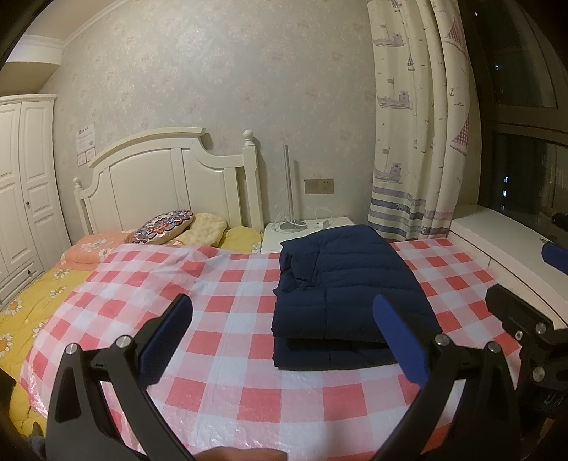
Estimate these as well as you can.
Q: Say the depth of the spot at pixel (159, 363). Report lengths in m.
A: around 0.066 meters
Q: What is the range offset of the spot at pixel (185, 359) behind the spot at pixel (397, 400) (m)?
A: around 0.098 meters
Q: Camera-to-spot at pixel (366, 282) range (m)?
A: around 0.289 meters
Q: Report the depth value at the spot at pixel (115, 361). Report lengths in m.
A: around 0.051 meters
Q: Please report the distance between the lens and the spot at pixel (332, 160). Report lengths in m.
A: around 1.167 meters
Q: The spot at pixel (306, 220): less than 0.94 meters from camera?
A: nope
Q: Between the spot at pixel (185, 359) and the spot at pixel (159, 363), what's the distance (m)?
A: around 0.293 meters
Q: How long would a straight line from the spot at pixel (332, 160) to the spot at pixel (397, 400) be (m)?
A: around 1.170 meters
